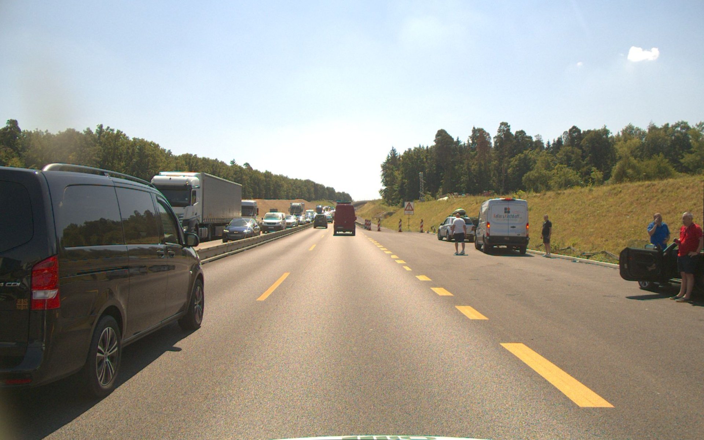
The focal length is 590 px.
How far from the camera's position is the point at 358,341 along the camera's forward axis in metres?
7.60

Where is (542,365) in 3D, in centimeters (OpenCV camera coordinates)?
(200, 153, 640)

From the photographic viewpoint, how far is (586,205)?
34.1m

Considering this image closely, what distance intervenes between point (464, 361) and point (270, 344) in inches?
93.8

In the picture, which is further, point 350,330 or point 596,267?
point 596,267

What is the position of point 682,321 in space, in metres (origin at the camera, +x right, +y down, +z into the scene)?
(5.17, 1.60, 9.43)

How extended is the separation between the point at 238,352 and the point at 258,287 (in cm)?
665

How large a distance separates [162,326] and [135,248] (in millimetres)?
1295

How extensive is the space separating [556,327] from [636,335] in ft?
3.56

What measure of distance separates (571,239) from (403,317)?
2273cm

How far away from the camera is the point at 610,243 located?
2584 cm

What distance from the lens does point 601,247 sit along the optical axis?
85.4ft

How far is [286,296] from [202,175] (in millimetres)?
24977

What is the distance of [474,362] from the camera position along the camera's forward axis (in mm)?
6513

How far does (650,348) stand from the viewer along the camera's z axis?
7.38 meters

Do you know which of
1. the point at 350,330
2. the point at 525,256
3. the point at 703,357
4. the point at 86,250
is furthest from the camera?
the point at 525,256

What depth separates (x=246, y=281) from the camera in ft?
48.2

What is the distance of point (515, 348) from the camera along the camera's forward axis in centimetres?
728

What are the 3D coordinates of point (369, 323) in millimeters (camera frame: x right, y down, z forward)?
(170, 1531, 8839)

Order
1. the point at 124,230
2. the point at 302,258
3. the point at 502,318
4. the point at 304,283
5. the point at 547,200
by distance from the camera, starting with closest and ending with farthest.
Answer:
1. the point at 124,230
2. the point at 502,318
3. the point at 304,283
4. the point at 302,258
5. the point at 547,200

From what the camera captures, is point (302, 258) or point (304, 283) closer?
point (304, 283)

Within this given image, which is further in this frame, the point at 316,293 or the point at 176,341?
the point at 316,293

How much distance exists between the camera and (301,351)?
695 centimetres
